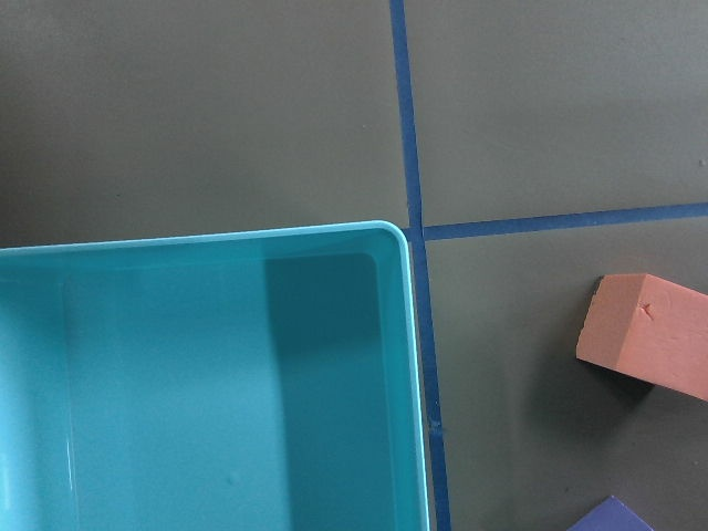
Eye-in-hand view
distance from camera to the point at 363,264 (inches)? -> 14 in
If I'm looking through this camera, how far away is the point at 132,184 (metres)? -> 0.36 m
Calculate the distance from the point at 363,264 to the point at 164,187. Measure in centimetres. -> 15 cm
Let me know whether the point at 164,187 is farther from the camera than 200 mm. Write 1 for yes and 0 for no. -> 1
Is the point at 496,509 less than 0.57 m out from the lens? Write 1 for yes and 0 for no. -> 1
